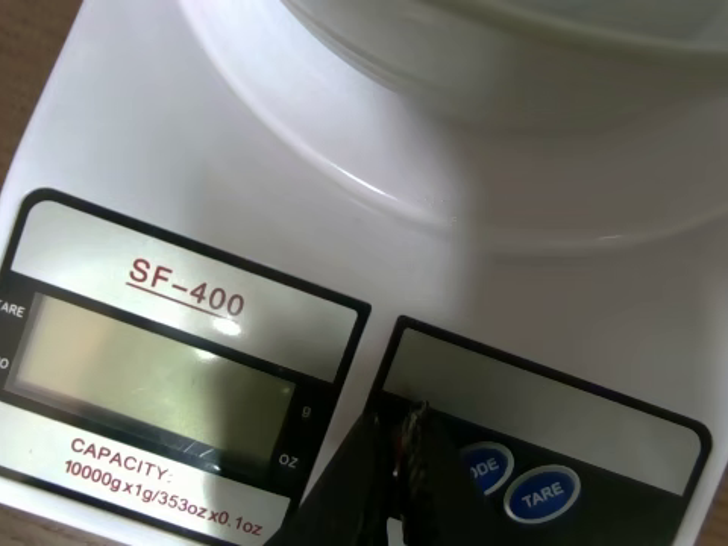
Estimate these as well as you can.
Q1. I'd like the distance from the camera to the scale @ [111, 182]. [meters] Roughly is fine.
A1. 0.10 m

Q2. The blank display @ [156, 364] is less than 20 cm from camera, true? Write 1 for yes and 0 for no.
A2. 1

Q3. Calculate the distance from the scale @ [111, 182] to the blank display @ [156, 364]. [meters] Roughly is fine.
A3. 0.04 m

